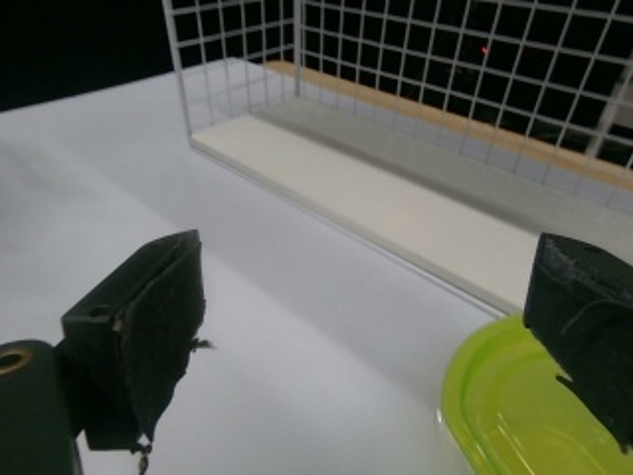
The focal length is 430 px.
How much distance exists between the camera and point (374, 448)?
19.9 cm

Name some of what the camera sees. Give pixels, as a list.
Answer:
- green lid (507, 416)

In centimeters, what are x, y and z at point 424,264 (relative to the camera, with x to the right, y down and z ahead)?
(7.2, 1.8, 28.7)

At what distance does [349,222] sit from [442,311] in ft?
0.31

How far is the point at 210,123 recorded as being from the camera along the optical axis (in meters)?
0.47

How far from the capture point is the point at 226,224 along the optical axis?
0.33m

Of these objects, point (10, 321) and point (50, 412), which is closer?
point (50, 412)

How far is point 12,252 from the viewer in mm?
299

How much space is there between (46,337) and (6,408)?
225 mm

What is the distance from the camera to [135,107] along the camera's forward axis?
20.06 inches

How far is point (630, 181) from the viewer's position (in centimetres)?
41.3

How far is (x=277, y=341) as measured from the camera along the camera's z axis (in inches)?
9.67

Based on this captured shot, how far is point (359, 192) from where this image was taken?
1.141ft

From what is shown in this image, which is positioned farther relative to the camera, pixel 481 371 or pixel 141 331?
pixel 481 371

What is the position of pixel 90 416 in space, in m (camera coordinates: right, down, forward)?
(-0.035, 0.028, 0.067)

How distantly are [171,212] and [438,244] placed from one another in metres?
0.21

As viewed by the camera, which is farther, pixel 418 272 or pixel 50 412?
pixel 418 272

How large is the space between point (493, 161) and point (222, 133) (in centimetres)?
26.3
